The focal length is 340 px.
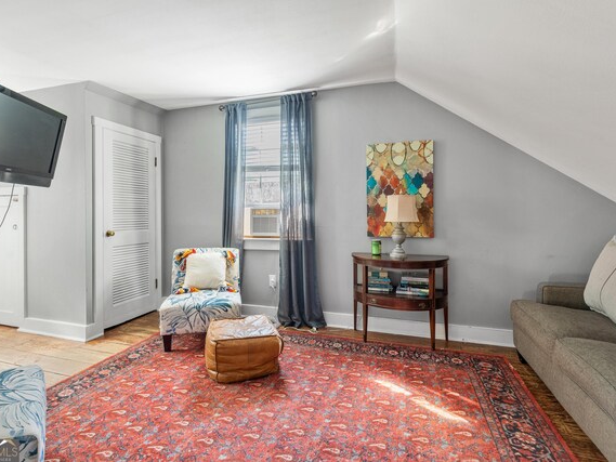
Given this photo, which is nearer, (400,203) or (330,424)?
(330,424)

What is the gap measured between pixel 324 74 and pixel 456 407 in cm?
270

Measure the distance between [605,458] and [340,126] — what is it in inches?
114

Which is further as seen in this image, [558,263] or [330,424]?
[558,263]

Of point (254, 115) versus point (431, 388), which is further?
point (254, 115)

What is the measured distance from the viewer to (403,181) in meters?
3.13

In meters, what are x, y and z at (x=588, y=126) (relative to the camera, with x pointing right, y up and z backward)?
(1.44, 0.54, -1.79)

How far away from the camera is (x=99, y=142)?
10.2 ft

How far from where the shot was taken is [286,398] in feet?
6.63

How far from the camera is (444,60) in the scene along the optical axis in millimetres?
2238

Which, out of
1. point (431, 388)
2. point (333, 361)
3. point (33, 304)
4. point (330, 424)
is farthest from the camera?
point (33, 304)

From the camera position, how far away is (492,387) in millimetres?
2161

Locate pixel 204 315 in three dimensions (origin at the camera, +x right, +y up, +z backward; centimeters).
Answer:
(-84, -68, -268)

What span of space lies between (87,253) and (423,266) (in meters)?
2.97

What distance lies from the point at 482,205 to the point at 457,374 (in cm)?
146

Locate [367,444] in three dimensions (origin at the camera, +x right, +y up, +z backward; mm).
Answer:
(284, -1025, -1625)

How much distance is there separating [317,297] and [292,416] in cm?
155

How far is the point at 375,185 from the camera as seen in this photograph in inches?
126

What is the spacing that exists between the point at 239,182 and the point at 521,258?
2722 mm

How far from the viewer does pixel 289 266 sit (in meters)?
3.39

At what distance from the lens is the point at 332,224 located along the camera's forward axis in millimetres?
3366

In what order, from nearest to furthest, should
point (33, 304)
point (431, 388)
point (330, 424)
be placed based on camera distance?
point (330, 424) → point (431, 388) → point (33, 304)

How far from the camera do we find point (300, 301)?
11.1ft
